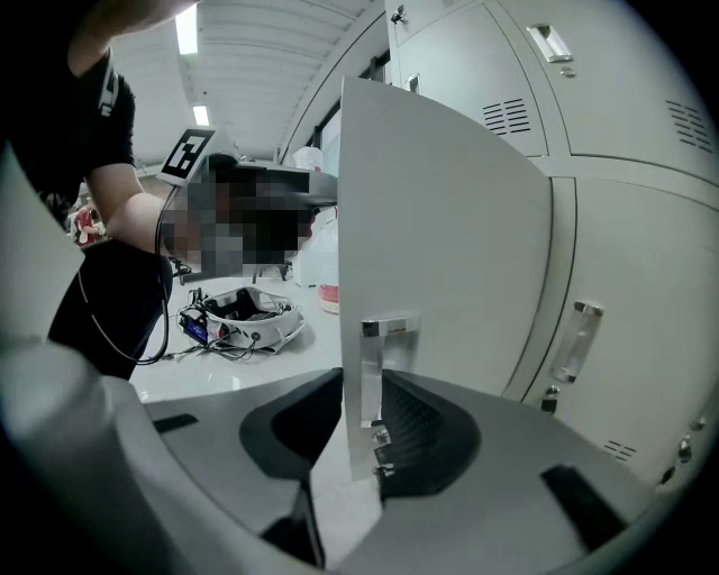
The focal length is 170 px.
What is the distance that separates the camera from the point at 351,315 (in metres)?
0.104

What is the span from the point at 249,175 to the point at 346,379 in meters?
0.182

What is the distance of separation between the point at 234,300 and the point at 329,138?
9.180 feet

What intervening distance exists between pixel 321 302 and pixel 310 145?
13.157 feet

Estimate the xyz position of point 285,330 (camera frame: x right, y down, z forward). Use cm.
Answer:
(-28.9, 16.6, 59.2)

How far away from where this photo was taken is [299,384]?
0.081 metres

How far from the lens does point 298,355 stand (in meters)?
0.572

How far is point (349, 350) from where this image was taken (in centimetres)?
10.5

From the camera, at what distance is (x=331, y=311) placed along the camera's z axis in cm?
57.4

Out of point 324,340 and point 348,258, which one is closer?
point 348,258

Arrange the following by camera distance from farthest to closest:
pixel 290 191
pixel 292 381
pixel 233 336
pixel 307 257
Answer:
pixel 307 257, pixel 233 336, pixel 290 191, pixel 292 381

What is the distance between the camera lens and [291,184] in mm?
130

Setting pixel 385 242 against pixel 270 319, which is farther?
pixel 270 319

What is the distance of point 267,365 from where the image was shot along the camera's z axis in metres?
0.503

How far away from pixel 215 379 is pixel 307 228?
58.8 cm

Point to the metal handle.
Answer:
(372, 382)

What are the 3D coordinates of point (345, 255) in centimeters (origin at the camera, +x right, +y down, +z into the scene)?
(-1.1, -1.9, 10.2)

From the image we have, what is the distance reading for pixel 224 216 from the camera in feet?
0.403
